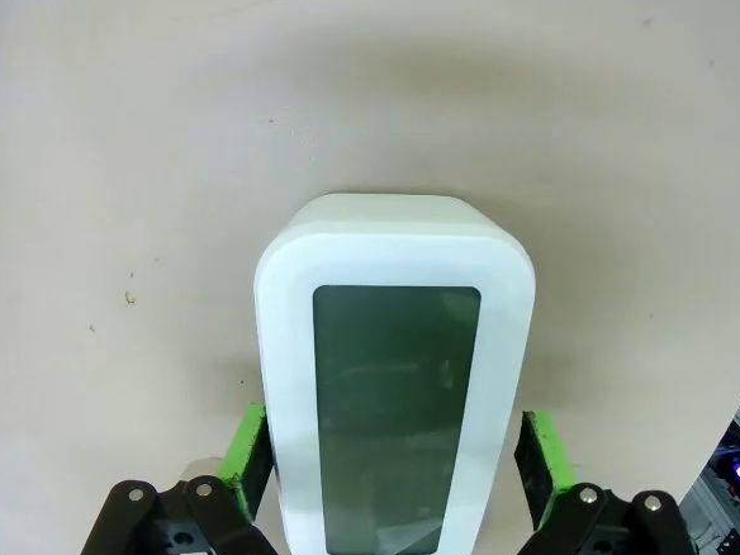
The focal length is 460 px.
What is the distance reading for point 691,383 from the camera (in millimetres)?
178

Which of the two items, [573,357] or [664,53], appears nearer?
[664,53]

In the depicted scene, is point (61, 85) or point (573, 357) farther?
point (573, 357)

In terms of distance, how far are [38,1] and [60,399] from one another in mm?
177

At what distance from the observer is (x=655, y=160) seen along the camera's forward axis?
0.14 meters

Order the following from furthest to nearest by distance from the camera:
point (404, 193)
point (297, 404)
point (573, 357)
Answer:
1. point (573, 357)
2. point (404, 193)
3. point (297, 404)

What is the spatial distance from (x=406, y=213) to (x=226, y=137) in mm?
65

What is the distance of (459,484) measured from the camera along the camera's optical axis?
13.8 cm

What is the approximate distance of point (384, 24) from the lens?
0.13 m

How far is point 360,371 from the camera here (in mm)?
121

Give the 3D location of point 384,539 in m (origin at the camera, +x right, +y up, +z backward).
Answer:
(0.005, -0.095, -0.148)

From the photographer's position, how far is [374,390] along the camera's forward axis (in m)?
0.12

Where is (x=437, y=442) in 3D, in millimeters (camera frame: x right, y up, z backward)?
(20, -50, -131)

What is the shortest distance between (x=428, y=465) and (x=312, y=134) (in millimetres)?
110

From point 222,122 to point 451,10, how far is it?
0.267 feet

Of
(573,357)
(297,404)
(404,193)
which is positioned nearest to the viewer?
(297,404)

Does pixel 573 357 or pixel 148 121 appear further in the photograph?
pixel 573 357

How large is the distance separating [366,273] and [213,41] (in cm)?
9.1

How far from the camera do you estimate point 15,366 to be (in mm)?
175

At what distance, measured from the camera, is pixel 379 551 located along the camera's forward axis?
0.15m

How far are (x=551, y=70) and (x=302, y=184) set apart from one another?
9.1cm

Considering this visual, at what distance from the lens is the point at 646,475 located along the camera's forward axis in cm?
20.0

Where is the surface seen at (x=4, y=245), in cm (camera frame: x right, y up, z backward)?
(-15.7, 1.4, -15.2)
